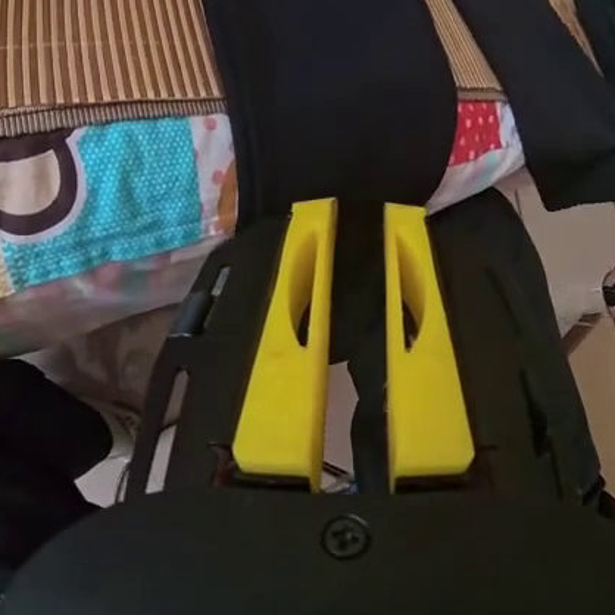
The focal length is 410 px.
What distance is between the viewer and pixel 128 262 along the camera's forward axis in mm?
298

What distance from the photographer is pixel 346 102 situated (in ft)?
1.11

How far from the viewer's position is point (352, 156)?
354mm

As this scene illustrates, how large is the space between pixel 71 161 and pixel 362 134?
0.25 meters

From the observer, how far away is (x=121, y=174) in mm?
260

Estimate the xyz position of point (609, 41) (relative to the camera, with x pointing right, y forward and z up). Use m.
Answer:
(0.743, 0.696, 0.625)

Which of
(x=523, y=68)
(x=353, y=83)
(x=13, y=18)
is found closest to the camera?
(x=13, y=18)

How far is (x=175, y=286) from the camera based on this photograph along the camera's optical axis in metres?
0.40

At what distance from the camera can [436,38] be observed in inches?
15.77

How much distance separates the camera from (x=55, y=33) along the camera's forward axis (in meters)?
0.23

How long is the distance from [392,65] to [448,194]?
0.594ft

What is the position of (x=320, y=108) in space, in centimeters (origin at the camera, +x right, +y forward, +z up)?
(0.8, 32.7, 16.9)

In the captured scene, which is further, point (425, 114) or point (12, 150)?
point (425, 114)

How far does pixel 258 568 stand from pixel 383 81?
40.4 centimetres

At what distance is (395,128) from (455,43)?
21.9 centimetres

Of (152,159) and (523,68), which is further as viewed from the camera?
(523,68)

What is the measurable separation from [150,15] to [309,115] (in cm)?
15.8

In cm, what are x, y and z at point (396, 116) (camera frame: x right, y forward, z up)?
(8.6, 37.0, 18.5)

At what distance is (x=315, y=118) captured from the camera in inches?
12.83

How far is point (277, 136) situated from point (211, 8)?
0.414ft

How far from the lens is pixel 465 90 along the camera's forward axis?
44.8 cm

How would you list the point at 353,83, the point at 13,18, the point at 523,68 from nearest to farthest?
the point at 13,18
the point at 353,83
the point at 523,68
